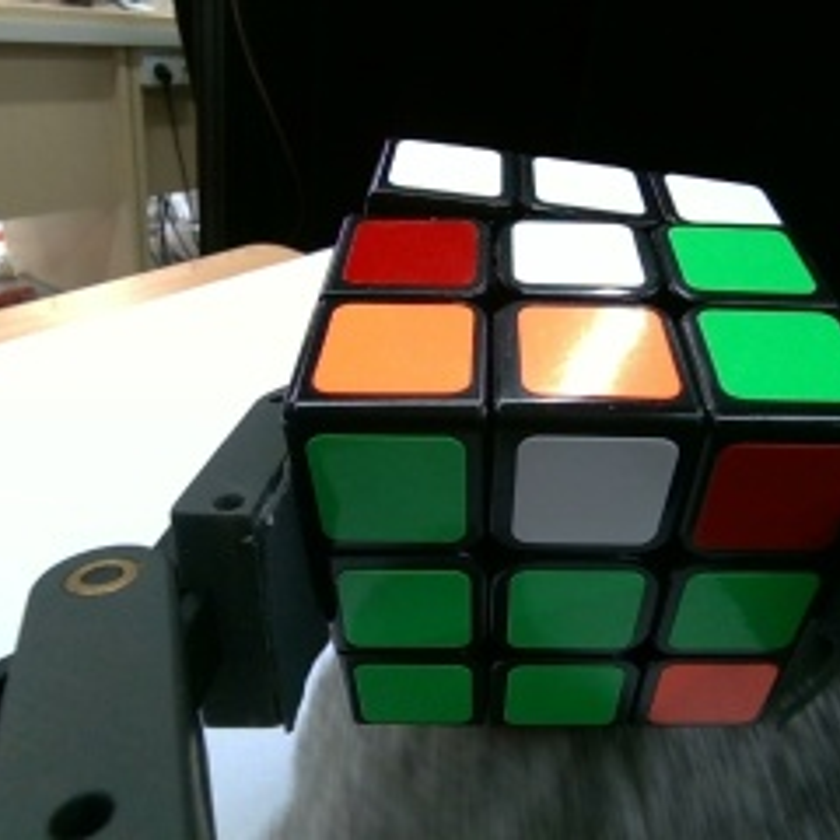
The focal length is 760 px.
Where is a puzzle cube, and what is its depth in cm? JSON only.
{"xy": [582, 456], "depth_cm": 8.0}
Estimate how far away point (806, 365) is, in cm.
8.3
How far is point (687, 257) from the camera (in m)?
0.098
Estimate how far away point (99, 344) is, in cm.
42.9
